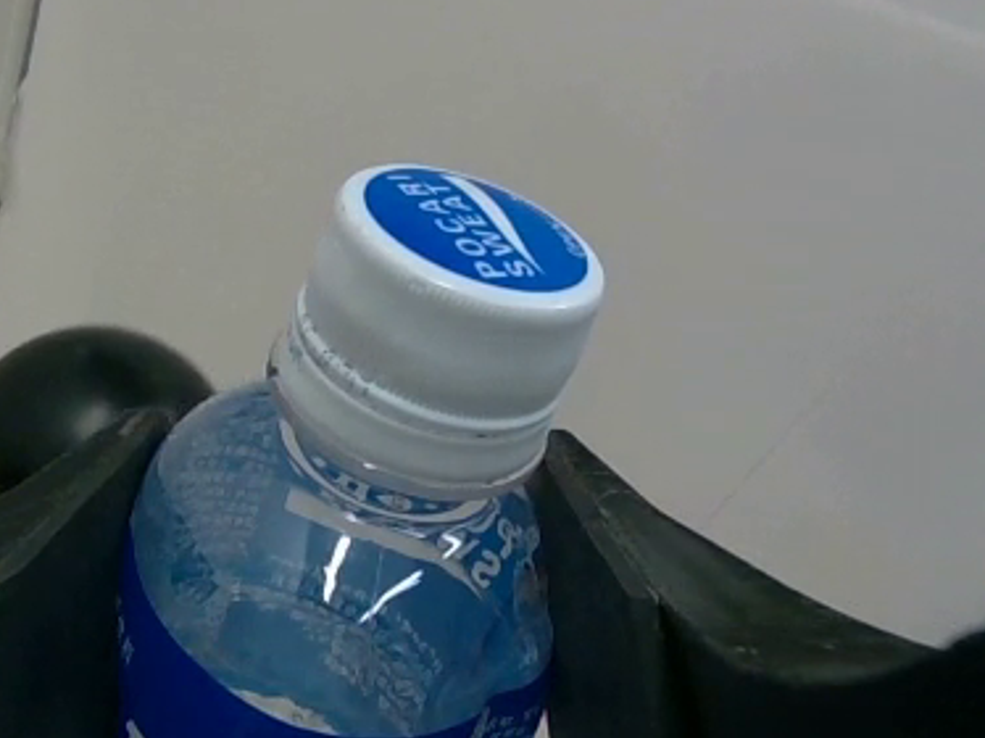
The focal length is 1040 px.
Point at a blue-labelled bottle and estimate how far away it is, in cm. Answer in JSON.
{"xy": [338, 628], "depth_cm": 10.5}
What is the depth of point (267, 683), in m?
0.102
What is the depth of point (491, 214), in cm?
11.6
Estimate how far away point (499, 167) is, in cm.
57.9
